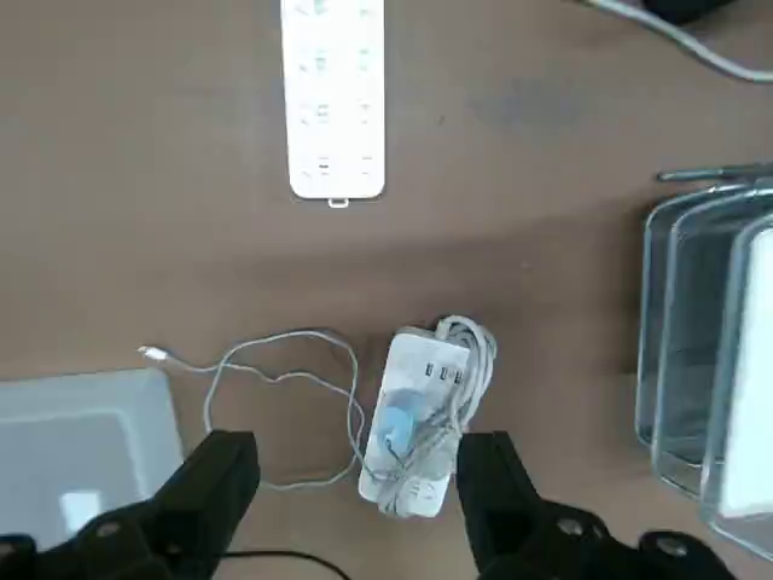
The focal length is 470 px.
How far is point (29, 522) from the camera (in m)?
0.48
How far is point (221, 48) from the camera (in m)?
0.38
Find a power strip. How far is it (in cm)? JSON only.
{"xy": [331, 36], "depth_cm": 37.1}
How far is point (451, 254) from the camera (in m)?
0.45
